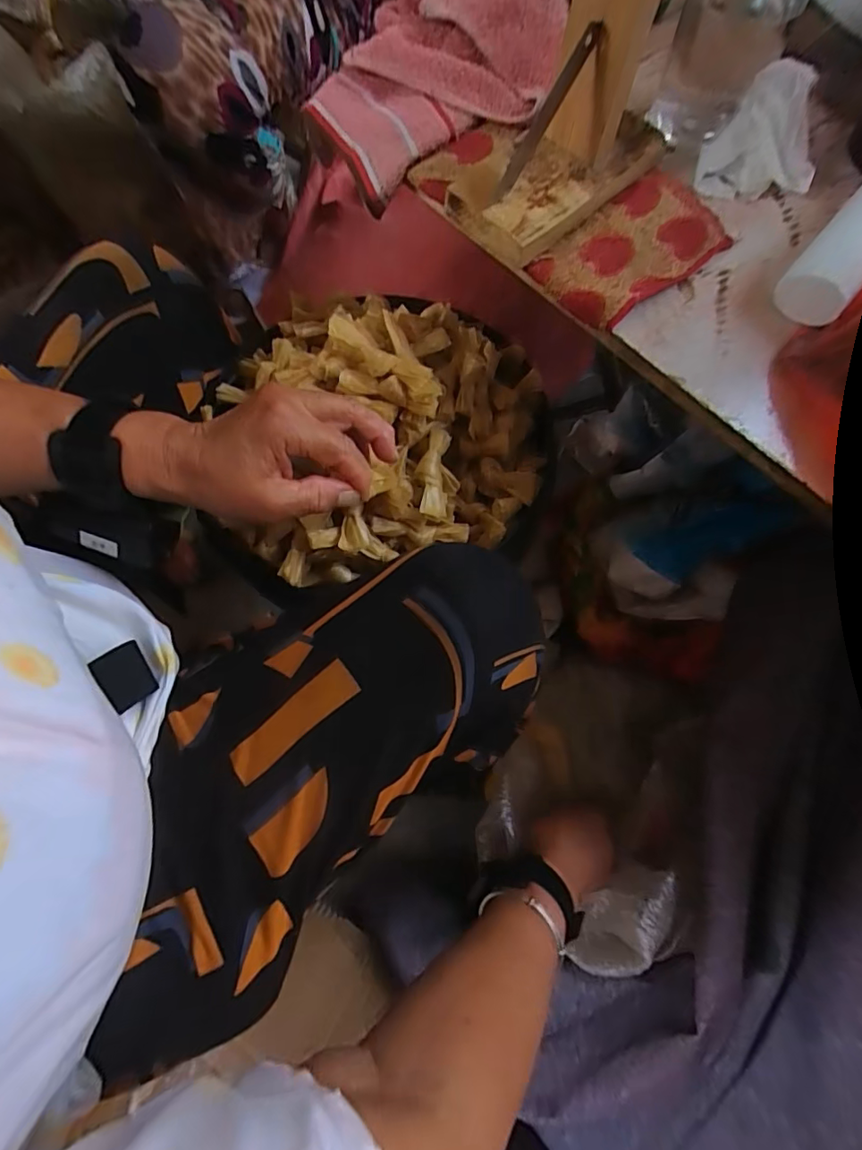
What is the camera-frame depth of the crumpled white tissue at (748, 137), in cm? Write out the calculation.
Opposite edges: (786, 57), (786, 193)
Physical span across the view: about 9.1 cm
Span in pixels = 193 - 57 = 136 px
Focal length: about 520 px
Depth = focal length * physical span / span in pixels = 520 * 9.1 / 136 = 34.8 cm
